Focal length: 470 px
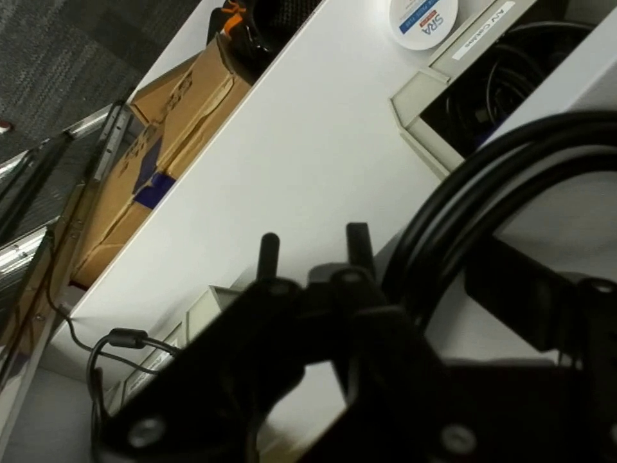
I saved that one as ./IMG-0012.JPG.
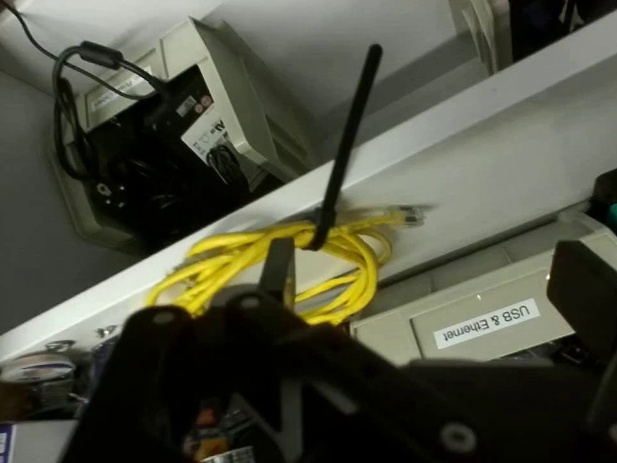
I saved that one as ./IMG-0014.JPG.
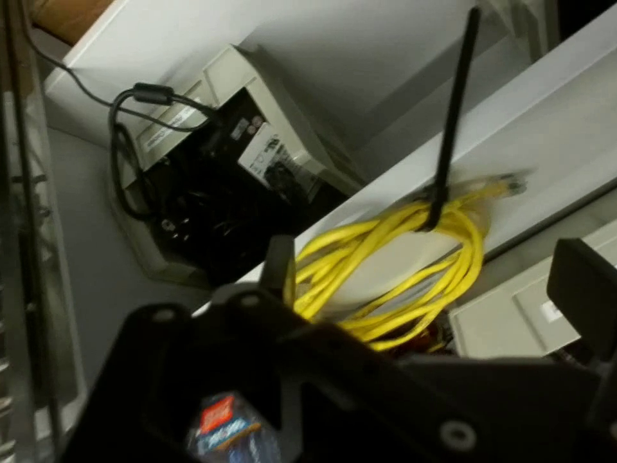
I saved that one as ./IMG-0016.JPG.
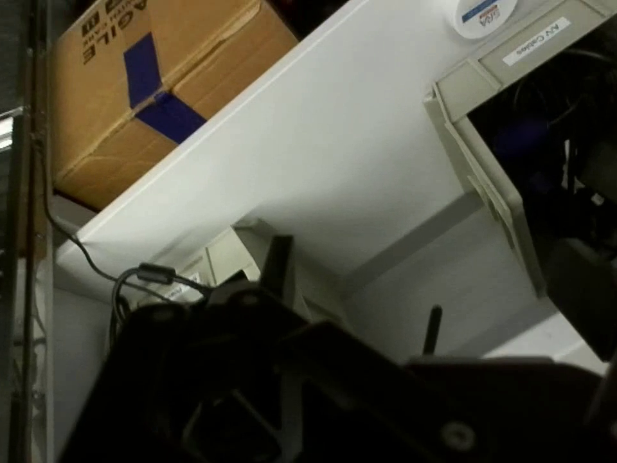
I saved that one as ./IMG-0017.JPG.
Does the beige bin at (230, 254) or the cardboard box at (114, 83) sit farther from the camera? The cardboard box.
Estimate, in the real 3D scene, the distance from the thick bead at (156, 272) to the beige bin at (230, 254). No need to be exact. 0.07 meters.
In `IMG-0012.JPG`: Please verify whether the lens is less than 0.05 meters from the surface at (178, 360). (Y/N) N.
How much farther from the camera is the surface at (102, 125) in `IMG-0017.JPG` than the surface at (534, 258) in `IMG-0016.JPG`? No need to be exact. 0.23 meters.
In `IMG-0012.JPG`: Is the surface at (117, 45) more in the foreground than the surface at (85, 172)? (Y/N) N.
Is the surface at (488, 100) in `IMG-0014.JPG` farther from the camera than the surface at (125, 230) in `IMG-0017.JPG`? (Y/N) N.
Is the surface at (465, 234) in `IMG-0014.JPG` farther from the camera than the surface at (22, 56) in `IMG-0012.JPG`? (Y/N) N.
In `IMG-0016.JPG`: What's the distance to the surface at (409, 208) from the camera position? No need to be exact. 0.23 meters.
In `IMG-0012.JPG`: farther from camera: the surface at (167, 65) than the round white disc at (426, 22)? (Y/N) Y.
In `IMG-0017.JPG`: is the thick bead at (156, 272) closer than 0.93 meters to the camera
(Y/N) Y.
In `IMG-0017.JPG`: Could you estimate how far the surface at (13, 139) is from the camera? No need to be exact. 0.58 meters.
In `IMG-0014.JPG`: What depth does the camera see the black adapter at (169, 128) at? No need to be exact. 0.45 meters.
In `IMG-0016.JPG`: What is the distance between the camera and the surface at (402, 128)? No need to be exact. 0.70 meters.
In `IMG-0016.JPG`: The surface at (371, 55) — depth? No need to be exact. 0.58 meters.
